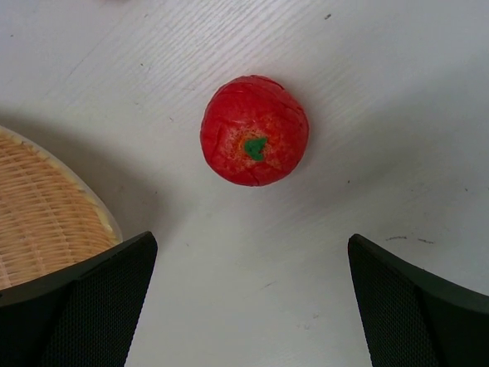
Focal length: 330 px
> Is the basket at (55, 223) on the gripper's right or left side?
Left.
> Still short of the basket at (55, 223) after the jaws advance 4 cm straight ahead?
Yes.
